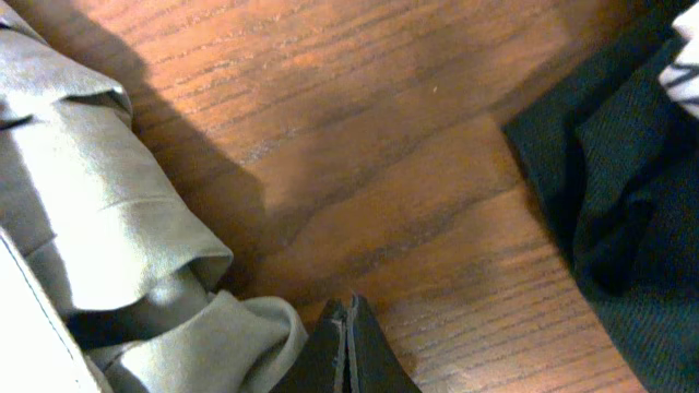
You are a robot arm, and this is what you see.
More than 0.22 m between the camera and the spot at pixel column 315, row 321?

no

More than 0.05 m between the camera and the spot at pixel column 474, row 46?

yes

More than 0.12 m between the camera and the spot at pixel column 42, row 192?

no

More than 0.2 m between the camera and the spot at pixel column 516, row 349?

no

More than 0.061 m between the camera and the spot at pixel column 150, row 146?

yes

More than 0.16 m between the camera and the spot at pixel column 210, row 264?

no

